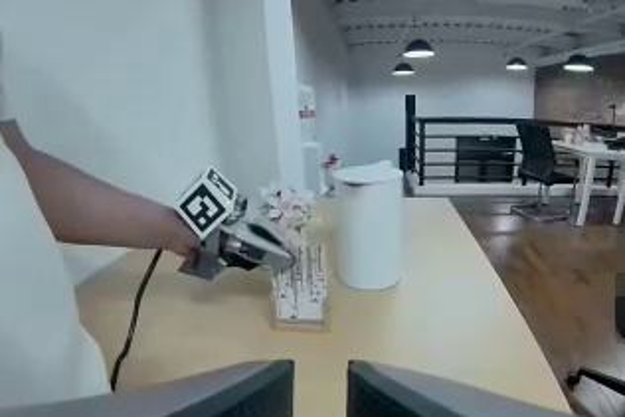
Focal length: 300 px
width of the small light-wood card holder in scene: 3 inches.
